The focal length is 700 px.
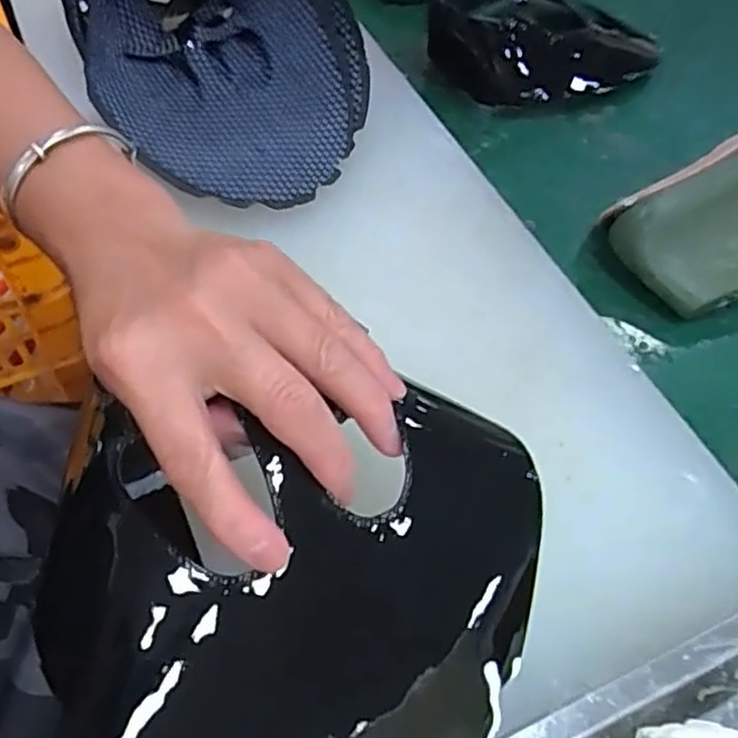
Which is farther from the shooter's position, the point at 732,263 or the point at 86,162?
the point at 732,263

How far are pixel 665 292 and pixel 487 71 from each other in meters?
0.253

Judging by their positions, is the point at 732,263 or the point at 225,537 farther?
the point at 732,263

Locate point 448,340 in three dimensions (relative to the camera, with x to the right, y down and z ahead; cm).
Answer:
(4.3, -1.6, 38.9)

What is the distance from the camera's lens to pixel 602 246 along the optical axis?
485 mm

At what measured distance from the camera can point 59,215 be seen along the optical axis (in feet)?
0.867

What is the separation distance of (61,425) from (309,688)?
0.265m

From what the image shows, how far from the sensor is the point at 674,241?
447 mm

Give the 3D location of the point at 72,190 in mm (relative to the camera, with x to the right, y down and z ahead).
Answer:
(-116, -70, 270)

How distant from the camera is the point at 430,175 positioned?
454 millimetres

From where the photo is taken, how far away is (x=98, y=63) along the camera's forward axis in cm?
44.9

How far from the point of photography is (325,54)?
1.581 ft

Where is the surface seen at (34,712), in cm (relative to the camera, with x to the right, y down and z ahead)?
(-15.5, 15.9, 32.1)

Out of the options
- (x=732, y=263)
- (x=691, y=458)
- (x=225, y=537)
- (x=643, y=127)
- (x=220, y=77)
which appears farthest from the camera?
(x=643, y=127)

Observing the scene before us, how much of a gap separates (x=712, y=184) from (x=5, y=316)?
526mm

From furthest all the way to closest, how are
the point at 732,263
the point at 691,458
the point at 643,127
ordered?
the point at 643,127 > the point at 732,263 > the point at 691,458

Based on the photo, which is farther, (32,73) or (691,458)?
(691,458)

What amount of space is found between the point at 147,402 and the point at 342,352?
2.66 inches

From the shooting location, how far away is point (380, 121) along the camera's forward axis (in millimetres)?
465

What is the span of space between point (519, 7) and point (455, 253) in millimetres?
248

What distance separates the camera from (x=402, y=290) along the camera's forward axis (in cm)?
40.8

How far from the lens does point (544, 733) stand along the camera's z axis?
25.7 cm

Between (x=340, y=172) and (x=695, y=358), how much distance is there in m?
0.252
